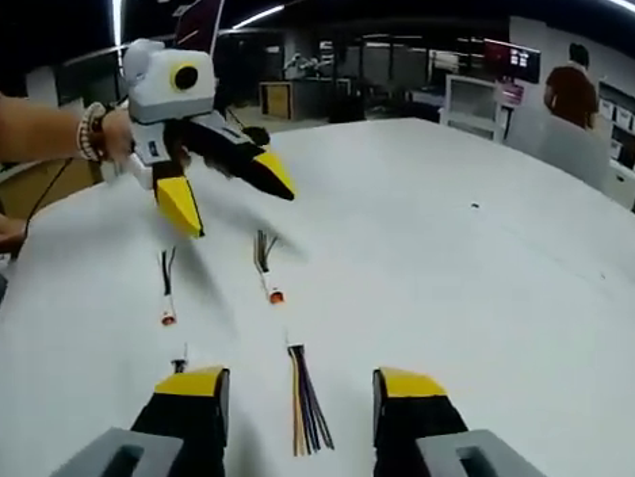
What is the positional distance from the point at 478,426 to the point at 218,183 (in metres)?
0.416

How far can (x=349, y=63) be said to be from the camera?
14.878 ft

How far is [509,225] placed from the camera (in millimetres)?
311

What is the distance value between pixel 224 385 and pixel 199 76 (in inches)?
9.40

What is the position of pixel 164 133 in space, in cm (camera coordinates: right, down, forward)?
(-13.2, -9.4, 21.2)

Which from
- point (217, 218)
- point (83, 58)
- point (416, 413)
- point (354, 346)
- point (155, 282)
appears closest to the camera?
point (416, 413)

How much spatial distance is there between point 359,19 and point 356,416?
19.095ft

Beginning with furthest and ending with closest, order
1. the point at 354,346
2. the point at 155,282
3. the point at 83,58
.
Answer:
the point at 83,58 > the point at 155,282 > the point at 354,346

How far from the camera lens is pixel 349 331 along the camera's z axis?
18.5 cm

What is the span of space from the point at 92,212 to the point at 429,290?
461mm

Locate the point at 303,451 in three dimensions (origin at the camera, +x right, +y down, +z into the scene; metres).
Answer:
(-0.005, 0.108, 0.115)

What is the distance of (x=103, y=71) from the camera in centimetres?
386.2

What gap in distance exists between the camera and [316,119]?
4630 mm

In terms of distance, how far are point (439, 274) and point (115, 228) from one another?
1.214 ft

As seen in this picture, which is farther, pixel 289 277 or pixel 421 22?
pixel 421 22

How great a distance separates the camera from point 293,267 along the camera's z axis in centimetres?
24.0

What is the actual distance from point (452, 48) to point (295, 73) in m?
2.979

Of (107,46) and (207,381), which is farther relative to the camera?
(107,46)

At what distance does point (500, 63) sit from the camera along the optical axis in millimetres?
2090

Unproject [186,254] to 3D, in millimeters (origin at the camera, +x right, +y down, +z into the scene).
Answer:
(-126, 15, 254)

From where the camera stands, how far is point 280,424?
12.8cm

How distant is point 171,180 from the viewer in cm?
18.3
